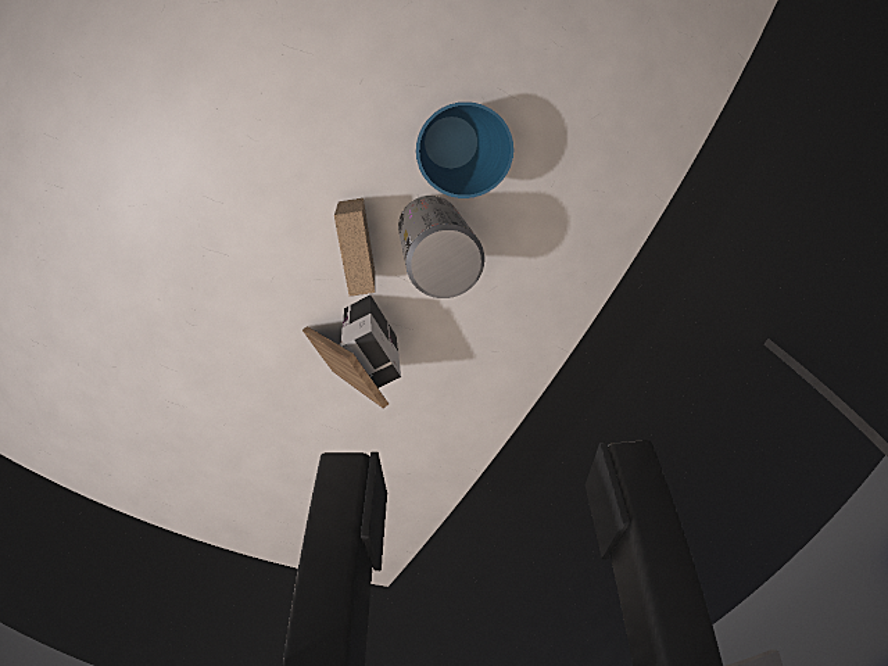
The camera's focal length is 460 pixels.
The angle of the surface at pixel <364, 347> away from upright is 90 degrees.
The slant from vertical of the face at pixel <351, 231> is 90 degrees.
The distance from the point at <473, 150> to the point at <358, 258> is 16 centimetres.
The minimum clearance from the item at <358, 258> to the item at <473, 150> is 7 centimetres.
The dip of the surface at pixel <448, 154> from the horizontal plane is 0 degrees.
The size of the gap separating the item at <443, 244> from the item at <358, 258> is 3 centimetres.
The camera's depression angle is 60 degrees.
